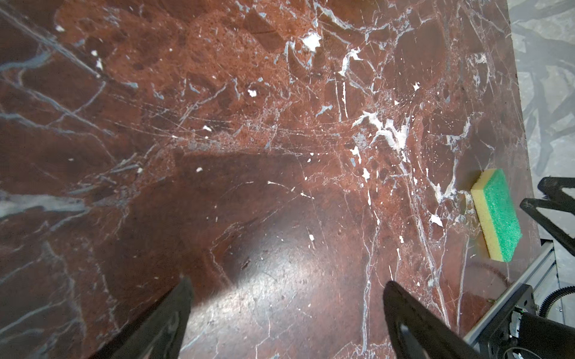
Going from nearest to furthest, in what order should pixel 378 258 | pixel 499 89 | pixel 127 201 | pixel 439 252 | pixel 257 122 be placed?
pixel 127 201, pixel 257 122, pixel 378 258, pixel 439 252, pixel 499 89

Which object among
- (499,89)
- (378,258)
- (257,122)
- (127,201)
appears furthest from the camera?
(499,89)

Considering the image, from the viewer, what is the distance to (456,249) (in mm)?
270

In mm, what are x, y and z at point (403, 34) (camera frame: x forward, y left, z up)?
(245, -143, 165)

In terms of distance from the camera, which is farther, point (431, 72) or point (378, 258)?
point (431, 72)

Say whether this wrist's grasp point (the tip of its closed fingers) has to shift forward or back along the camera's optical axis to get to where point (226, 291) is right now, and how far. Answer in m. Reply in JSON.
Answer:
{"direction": "forward", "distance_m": 0.035}

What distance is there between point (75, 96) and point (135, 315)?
112 millimetres

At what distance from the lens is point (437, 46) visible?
282 mm

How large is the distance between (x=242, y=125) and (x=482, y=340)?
0.411 metres

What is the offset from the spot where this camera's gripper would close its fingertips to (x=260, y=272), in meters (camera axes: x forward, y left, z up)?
(0.047, 0.018, -0.011)

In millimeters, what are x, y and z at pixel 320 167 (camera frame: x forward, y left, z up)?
(173, -30, 9)

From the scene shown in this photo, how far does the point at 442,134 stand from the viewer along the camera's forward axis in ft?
0.896

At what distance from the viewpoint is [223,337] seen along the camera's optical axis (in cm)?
12.8

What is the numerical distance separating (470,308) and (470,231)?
0.321 feet

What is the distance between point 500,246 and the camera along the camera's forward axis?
299mm

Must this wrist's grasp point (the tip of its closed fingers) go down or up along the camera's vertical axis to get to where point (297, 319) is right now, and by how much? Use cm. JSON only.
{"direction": "down", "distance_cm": 5.0}

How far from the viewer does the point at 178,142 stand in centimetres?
12.3

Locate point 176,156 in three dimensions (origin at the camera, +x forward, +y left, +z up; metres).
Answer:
(0.122, 0.066, 0.013)

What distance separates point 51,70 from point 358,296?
0.823 feet

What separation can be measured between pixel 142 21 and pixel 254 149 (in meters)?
0.095

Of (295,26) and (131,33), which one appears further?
(295,26)

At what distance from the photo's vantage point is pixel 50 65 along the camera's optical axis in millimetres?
99

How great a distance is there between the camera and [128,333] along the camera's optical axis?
6.5cm

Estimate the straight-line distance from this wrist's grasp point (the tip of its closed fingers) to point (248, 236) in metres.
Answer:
0.053

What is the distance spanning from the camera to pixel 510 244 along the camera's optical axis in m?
0.305

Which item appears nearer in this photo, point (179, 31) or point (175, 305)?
point (175, 305)

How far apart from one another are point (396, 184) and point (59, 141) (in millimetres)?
263
